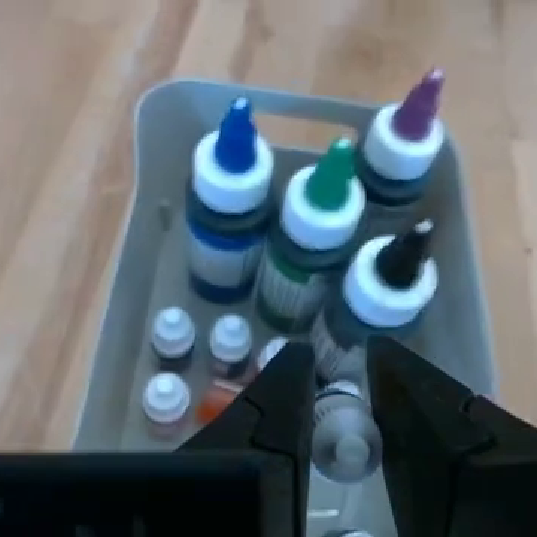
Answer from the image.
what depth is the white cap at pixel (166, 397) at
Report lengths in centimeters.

18.0

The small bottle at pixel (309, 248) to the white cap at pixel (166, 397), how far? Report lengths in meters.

0.077

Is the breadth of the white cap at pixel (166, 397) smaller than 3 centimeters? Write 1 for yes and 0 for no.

1

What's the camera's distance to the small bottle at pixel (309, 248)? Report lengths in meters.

0.172

